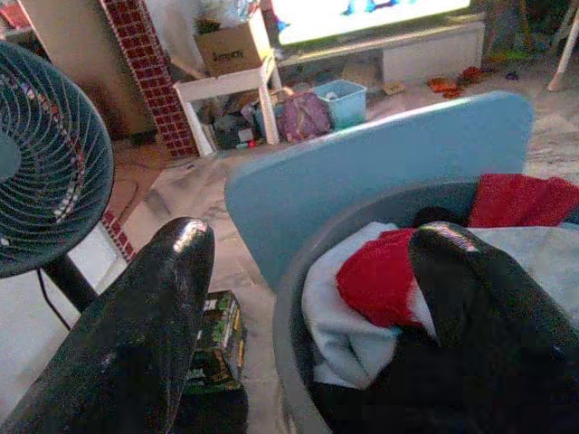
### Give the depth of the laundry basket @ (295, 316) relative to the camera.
29.1 cm

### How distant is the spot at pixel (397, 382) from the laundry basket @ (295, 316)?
9.7 cm

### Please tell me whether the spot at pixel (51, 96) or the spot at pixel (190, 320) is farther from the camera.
the spot at pixel (51, 96)

